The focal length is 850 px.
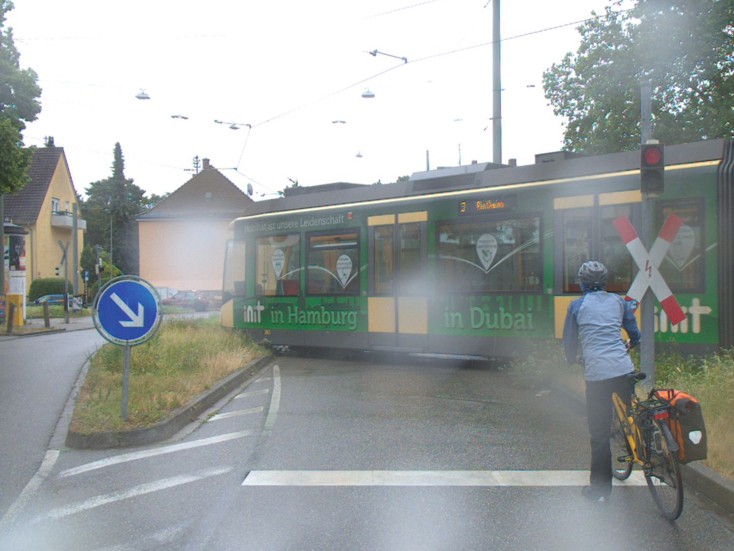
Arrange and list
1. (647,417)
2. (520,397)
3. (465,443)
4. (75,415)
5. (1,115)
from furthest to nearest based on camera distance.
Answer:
(1,115)
(520,397)
(75,415)
(465,443)
(647,417)

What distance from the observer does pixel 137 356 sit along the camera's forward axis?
44.5 ft

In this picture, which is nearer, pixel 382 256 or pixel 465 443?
pixel 465 443

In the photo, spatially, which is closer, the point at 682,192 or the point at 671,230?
the point at 671,230

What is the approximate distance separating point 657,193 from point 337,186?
747 centimetres

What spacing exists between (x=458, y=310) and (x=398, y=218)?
2.14 m

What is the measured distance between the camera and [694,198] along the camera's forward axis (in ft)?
37.7

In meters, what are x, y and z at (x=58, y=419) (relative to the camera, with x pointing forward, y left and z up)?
(8.50, 3.03, -1.35)

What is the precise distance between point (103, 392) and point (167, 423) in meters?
2.24

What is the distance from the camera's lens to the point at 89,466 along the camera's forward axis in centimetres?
845

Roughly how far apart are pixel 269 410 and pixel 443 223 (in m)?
6.32

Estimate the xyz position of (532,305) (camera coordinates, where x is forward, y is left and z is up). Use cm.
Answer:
(1345, -265, -45)

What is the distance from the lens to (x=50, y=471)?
8356 millimetres

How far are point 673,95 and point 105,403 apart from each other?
33.6 metres

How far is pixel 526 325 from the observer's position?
13563 mm

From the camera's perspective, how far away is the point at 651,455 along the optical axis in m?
5.77

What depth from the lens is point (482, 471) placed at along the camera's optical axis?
269 inches

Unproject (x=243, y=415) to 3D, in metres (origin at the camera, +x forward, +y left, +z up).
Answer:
(8.95, 1.30, -1.39)

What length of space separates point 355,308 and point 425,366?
6.86 feet

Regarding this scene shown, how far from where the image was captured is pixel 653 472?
5.25 meters

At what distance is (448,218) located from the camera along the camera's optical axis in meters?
14.8

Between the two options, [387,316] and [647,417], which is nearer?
[647,417]

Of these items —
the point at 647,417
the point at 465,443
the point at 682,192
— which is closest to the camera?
the point at 647,417
